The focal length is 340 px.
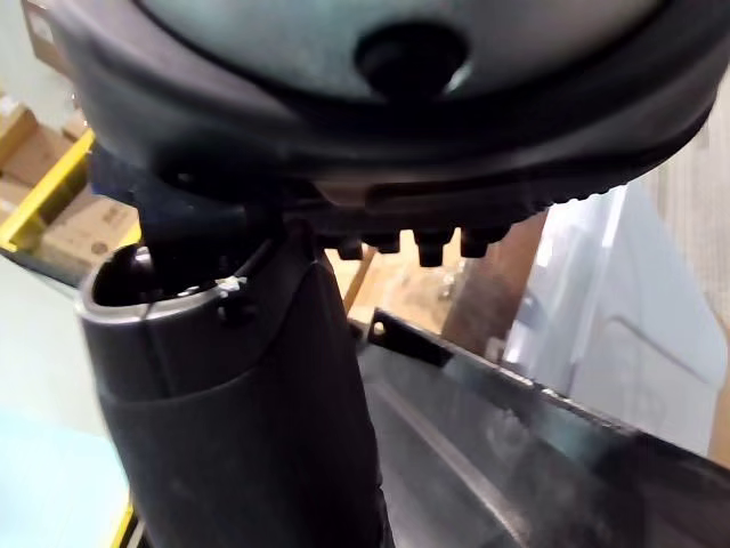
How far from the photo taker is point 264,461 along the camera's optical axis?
0.192ft

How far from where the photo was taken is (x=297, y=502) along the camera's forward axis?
6.3 cm

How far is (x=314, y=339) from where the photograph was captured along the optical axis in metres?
0.065

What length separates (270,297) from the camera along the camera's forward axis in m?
0.057

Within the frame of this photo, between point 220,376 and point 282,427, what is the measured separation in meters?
0.015

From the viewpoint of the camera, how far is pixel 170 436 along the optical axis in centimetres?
5.5

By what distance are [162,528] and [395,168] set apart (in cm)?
7.6

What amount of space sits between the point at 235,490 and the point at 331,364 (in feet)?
0.086

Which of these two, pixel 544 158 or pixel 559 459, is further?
pixel 559 459

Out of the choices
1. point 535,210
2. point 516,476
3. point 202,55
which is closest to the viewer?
point 202,55

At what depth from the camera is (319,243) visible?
8.0cm

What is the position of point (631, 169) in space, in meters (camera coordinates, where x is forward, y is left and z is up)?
(0.066, -0.050, 0.021)

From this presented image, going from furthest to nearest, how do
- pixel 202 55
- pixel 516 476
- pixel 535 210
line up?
1. pixel 516 476
2. pixel 535 210
3. pixel 202 55

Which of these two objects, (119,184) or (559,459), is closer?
(119,184)

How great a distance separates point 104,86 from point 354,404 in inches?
2.82

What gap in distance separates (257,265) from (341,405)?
3.5 centimetres

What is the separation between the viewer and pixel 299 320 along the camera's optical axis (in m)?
0.062

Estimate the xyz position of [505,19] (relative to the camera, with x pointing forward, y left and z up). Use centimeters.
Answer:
(4.2, -1.7, 3.2)

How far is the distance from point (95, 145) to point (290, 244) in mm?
42

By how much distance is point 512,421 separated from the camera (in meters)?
0.101

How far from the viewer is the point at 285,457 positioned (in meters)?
0.060

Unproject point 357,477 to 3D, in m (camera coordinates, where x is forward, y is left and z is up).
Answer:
(0.075, 0.003, -0.043)

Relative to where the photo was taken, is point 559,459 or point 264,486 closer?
point 264,486
